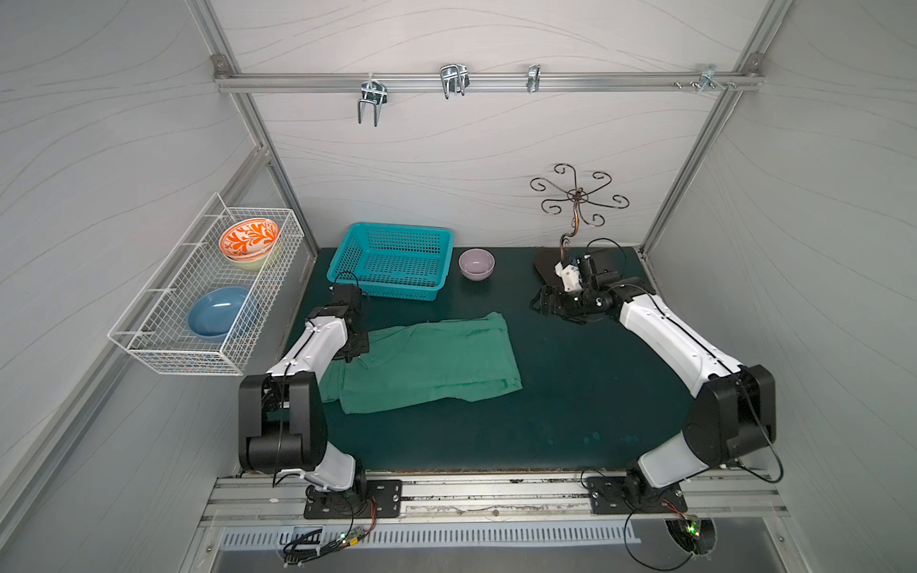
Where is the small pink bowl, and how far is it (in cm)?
(476, 264), 114.5 cm
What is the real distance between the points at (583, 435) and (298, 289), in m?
0.97
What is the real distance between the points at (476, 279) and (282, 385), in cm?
72.2
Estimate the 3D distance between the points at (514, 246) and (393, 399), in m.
0.66
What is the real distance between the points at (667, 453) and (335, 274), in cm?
92.5
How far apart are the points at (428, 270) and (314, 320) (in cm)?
57.9
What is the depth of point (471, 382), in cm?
88.9
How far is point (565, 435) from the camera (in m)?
0.84
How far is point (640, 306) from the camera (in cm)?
57.4
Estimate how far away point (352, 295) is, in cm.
73.9
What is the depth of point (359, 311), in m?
0.75
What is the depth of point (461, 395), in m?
0.89
